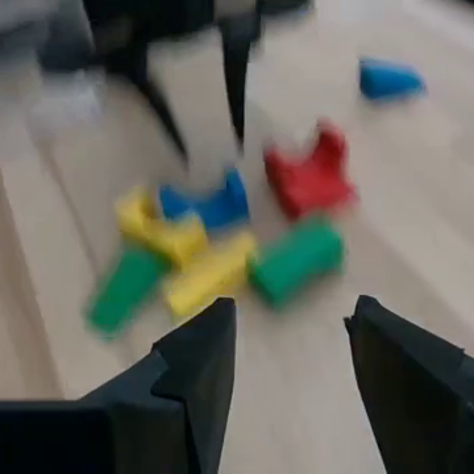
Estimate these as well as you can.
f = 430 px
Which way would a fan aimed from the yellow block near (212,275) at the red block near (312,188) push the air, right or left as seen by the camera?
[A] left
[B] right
[B] right
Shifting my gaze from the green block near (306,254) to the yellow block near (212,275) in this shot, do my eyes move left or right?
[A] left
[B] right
[A] left
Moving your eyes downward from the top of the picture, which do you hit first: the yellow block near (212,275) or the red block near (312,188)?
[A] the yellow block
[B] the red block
[B] the red block
